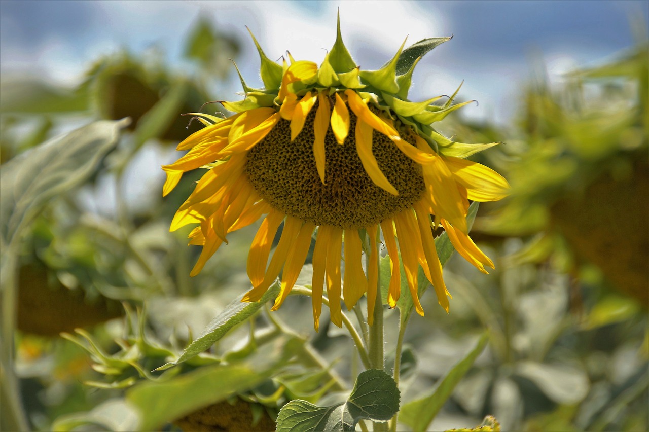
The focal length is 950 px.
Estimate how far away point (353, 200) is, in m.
0.693
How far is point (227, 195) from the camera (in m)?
0.709
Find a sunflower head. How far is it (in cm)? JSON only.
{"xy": [334, 178], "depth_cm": 69.4}
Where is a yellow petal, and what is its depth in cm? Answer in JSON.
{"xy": [431, 255], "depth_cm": 68.7}
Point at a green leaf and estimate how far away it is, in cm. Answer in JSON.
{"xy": [223, 325], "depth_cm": 64.2}
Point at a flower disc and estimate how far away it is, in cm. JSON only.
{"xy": [341, 178], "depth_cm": 69.4}
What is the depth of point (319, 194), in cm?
69.7
